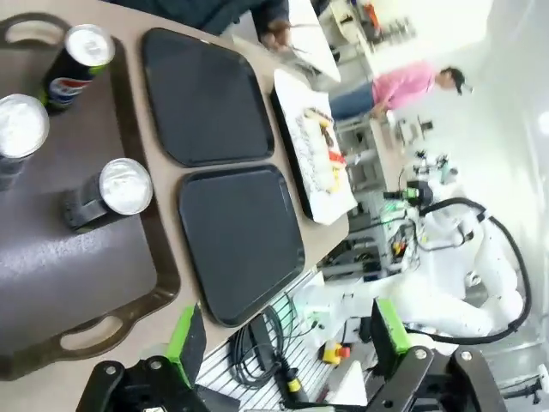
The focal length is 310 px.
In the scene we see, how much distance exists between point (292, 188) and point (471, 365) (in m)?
0.715

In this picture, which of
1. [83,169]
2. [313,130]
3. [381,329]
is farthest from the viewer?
[313,130]

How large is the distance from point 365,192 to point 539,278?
102.91 inches

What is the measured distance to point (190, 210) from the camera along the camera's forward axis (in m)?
0.477

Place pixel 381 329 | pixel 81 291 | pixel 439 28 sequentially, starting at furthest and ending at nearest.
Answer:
pixel 439 28, pixel 81 291, pixel 381 329

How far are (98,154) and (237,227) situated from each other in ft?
0.937

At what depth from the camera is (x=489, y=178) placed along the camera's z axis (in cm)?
326.5

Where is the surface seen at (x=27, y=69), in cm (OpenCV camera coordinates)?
(-30.5, -17.4, 26.5)

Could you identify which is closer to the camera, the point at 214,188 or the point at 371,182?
the point at 214,188

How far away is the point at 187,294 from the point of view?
436 mm

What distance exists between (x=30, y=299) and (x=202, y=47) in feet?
1.800

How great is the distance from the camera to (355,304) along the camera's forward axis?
0.984 meters

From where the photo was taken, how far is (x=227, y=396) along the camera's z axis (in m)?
0.633

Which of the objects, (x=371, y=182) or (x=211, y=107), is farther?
(x=371, y=182)

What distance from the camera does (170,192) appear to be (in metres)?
0.450

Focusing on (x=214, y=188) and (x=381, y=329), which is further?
(x=214, y=188)

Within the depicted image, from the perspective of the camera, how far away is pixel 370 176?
2748 mm

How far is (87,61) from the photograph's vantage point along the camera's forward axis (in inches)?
9.05

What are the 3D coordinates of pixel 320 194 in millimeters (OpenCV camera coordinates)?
(125, -44, 841)

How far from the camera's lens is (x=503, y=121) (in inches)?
118.37

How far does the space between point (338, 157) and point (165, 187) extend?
668mm

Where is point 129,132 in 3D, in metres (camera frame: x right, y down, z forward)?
(-0.196, -0.105, 0.382)

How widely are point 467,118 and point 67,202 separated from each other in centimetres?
415.0
